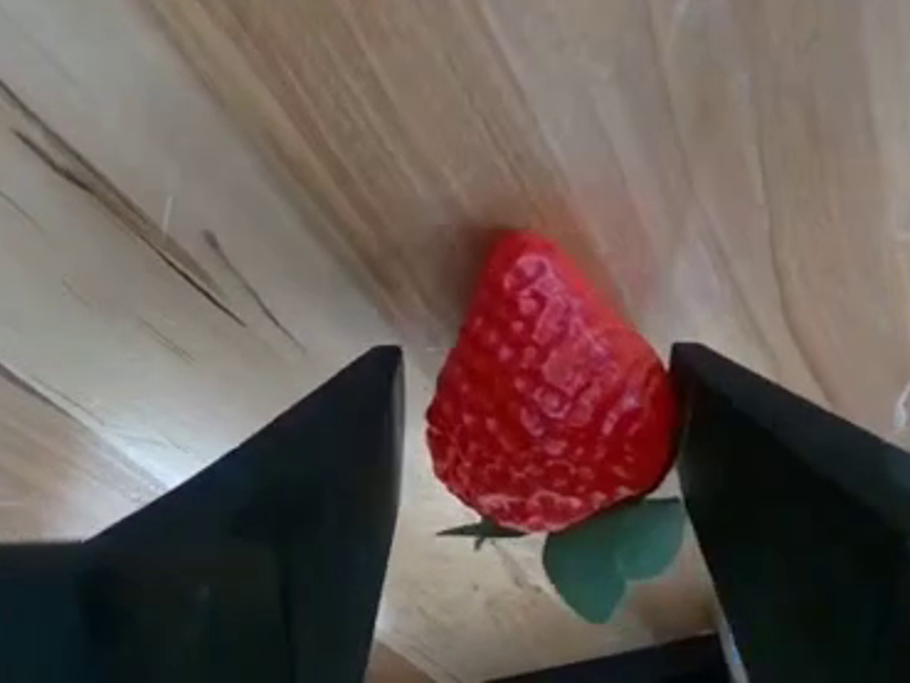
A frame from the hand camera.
Q1. Would the red strawberry make it through a 6 centimeters-wide passage?
A1. Yes.

Q2. Find the distance between the red strawberry and the camera.
A2. About 9.2 centimeters.

